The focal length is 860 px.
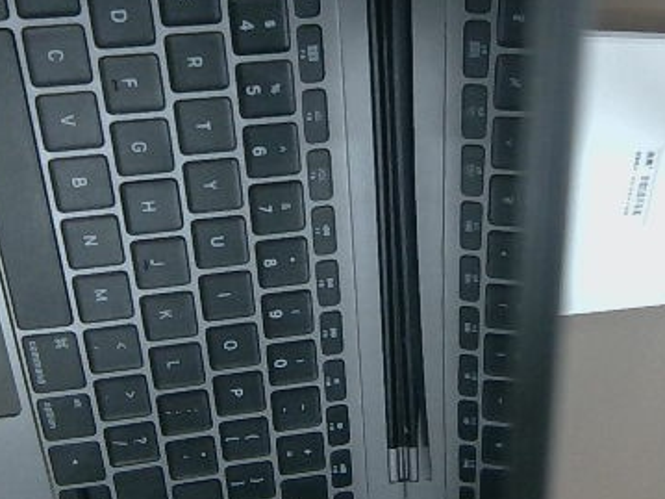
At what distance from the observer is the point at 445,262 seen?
0.301 m

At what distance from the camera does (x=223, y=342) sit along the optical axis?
306 mm

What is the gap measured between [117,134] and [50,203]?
1.24 inches

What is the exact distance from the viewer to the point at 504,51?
0.270 meters

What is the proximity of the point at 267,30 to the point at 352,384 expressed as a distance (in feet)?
0.438

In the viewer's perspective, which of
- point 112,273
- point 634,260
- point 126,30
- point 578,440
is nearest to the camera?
point 126,30

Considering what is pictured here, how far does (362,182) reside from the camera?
284 mm

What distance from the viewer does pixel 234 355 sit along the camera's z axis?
308 mm

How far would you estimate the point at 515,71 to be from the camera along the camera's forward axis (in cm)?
27.2

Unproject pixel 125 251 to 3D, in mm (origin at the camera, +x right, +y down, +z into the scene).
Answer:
(-67, 0, 287)

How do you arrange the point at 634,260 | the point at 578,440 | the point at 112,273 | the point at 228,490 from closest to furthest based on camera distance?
the point at 112,273 → the point at 228,490 → the point at 634,260 → the point at 578,440

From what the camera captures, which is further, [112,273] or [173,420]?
[173,420]

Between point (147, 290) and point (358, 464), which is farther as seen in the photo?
point (358, 464)

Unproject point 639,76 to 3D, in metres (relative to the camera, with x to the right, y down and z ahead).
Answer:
(0.122, -0.068, 0.330)

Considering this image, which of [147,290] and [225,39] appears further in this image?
[147,290]

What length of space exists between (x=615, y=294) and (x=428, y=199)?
0.419ft

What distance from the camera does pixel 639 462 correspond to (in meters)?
0.447

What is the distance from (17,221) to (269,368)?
0.322 feet

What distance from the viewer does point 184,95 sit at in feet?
0.870

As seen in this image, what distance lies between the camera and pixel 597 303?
36.9cm

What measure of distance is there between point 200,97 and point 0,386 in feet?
0.402

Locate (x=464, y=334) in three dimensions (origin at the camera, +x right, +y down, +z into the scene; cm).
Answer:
(4.8, 3.1, 31.5)
